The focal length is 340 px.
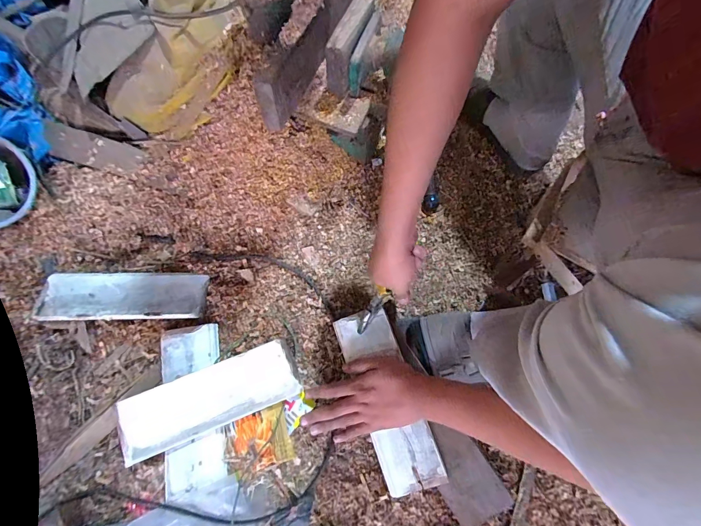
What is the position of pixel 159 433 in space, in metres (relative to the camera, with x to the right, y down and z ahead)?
(-0.286, 0.254, 0.505)

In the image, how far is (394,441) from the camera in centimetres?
52.1

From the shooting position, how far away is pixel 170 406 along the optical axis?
0.516 metres

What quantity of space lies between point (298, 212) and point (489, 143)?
41.9 centimetres

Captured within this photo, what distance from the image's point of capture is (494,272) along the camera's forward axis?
649 mm

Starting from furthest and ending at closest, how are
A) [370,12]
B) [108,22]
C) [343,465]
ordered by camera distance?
[108,22]
[343,465]
[370,12]

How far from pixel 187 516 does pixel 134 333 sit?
29.2 cm

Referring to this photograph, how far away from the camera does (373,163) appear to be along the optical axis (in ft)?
2.140

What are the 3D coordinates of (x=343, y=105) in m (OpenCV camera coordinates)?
(-0.010, -0.241, 0.518)

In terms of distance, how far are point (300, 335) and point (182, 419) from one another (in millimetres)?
213

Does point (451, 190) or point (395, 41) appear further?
point (451, 190)

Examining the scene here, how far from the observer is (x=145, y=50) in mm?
588

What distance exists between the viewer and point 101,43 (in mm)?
593

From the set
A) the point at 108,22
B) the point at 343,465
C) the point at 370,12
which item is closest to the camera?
the point at 370,12

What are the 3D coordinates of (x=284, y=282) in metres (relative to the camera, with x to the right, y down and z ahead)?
(-0.119, 0.035, 0.605)

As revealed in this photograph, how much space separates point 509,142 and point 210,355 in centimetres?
67.7

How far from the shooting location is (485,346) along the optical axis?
40.7 centimetres

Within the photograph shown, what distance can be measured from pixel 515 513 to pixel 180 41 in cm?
92.7

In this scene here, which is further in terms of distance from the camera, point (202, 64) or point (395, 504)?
point (202, 64)

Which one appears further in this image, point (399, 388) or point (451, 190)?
point (451, 190)

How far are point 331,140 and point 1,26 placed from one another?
654 millimetres

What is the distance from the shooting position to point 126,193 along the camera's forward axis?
649mm

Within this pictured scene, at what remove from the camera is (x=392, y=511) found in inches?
20.21
